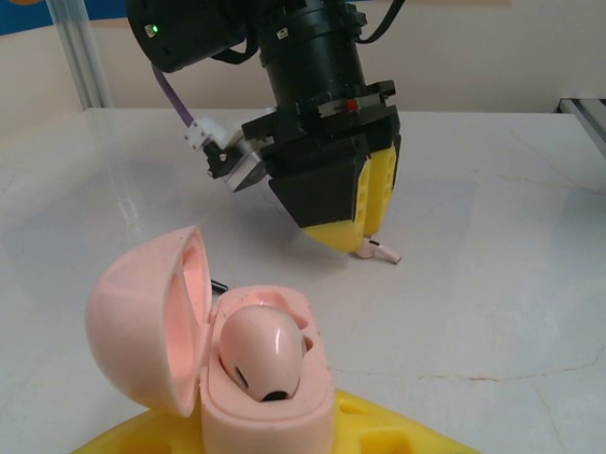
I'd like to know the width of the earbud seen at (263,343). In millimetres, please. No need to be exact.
13
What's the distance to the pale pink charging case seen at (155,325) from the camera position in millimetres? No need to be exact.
54
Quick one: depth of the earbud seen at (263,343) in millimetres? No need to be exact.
61
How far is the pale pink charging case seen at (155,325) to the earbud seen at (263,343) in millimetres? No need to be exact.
16
